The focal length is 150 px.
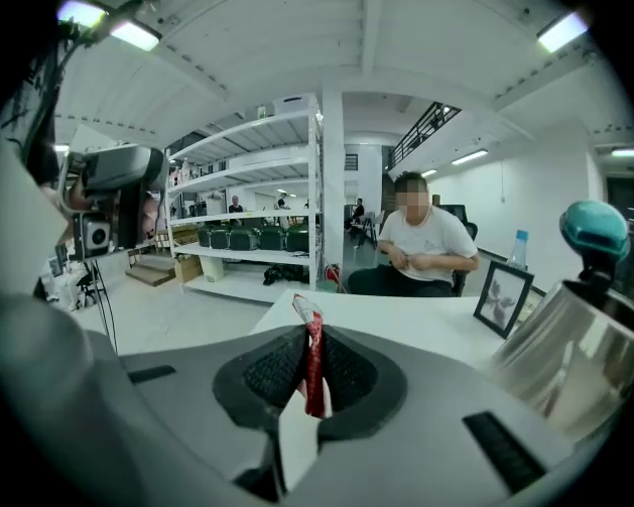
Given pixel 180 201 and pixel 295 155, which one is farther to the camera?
pixel 180 201

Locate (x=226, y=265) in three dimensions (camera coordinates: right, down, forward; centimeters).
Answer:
(-143.3, 19.4, 219.4)

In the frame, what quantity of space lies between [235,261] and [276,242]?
1.122m

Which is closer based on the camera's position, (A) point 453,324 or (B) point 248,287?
(A) point 453,324

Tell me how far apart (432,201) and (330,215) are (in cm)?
306.5

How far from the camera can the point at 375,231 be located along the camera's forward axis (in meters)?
3.417

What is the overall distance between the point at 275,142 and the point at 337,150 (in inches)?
29.35

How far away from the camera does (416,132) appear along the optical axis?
11.509ft

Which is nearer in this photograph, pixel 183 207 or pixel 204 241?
pixel 204 241

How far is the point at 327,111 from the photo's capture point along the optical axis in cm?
134.6

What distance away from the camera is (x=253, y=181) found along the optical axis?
179.7 centimetres

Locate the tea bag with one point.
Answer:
(312, 366)

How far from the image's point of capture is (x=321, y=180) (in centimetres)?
161.7

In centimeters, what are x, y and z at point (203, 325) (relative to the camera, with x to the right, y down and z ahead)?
(-114.7, 72.5, 124.2)

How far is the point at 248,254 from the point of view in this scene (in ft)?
4.725

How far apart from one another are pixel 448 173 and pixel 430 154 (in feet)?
3.331

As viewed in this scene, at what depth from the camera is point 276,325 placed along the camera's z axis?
32.2 centimetres

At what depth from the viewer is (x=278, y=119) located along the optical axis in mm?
1027
